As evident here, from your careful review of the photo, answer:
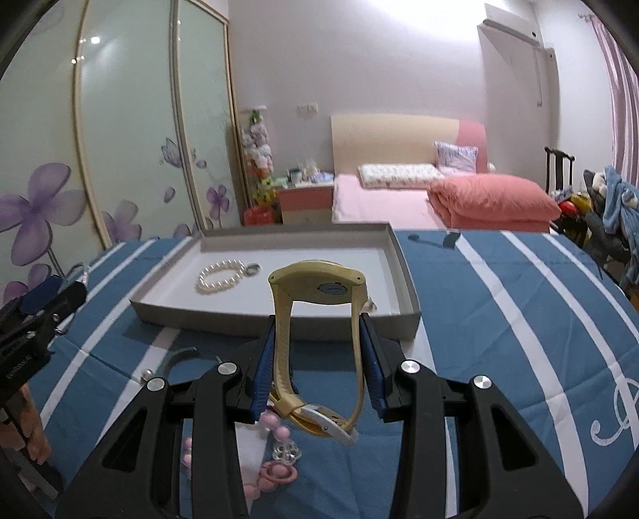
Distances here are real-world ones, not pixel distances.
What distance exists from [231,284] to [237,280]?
1.1cm

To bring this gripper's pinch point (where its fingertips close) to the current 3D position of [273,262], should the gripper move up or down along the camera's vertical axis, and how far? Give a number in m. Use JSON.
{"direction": "up", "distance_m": 0.032}

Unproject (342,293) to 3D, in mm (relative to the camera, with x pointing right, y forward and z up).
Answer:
(11, 115, -16)

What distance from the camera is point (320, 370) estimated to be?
193 mm

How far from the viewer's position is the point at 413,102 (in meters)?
1.760

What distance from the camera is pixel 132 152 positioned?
0.896 meters

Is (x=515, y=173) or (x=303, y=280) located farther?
(x=515, y=173)

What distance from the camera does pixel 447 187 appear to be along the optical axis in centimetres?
112.8

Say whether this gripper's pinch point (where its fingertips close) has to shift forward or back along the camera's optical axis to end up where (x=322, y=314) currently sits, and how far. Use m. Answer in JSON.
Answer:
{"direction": "forward", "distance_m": 0.124}

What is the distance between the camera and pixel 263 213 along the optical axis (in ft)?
6.889

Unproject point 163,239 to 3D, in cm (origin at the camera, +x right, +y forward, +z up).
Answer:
(-36.2, 49.1, 4.5)

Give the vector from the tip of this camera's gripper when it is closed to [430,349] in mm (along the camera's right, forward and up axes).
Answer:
(100, 68, -46)

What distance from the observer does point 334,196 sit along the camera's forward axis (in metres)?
1.782

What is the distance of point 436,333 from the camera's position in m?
0.212

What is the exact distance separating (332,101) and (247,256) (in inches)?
79.91

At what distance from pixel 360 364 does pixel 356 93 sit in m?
2.282

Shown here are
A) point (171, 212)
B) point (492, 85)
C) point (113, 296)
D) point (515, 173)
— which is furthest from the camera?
point (515, 173)

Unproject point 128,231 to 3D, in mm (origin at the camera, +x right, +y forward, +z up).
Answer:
(-928, 933, 136)

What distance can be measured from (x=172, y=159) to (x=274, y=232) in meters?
1.314

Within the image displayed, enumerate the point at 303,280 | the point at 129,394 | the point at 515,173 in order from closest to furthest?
the point at 303,280 → the point at 129,394 → the point at 515,173

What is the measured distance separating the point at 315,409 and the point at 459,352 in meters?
0.164

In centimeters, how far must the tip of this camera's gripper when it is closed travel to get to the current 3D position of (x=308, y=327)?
8.4

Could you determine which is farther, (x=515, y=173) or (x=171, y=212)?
(x=515, y=173)

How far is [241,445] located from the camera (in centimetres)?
13.3

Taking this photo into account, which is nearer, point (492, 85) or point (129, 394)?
point (129, 394)

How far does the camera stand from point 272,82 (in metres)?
1.782

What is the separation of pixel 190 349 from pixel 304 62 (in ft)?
7.703
